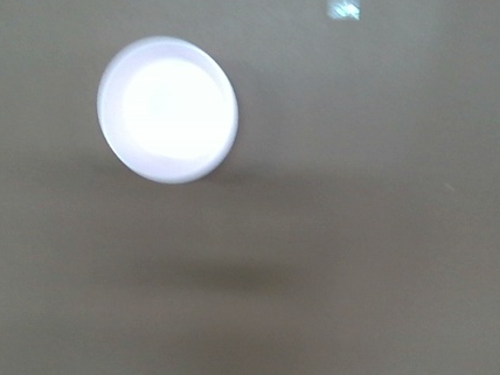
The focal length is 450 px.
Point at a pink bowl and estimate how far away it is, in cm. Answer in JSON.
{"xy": [167, 110], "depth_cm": 43.4}
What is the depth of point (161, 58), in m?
0.411
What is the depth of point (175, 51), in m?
0.405
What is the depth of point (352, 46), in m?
0.414
